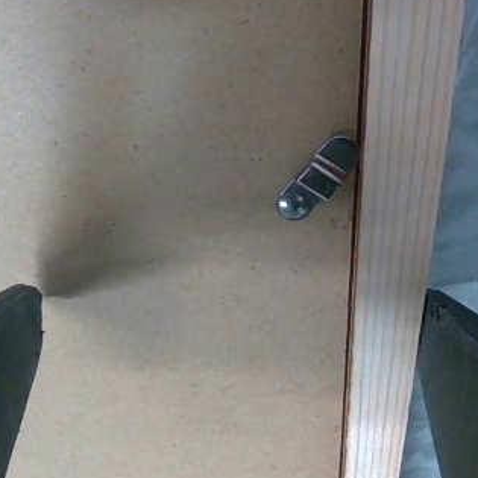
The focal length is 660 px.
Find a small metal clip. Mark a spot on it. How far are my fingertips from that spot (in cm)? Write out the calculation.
Where the fingertips would meet: pixel (223, 301), depth ≈ 14.9 cm
Small metal clip: pixel (333, 164), depth ≈ 13.6 cm
Ahead = object depth - fingertip depth = 13.6 - 14.9 = -1.3 cm
Right of the fingertips ≈ 2.3 cm
Down from the fingertips ≈ -3.0 cm
Straight-line distance = √(ahead² + right² + down²) = √((-1.3)² + 2.3² + (-3.0)²) = 4.0 cm
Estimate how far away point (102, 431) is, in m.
0.188
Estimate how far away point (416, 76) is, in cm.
11.8
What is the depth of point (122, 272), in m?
0.158
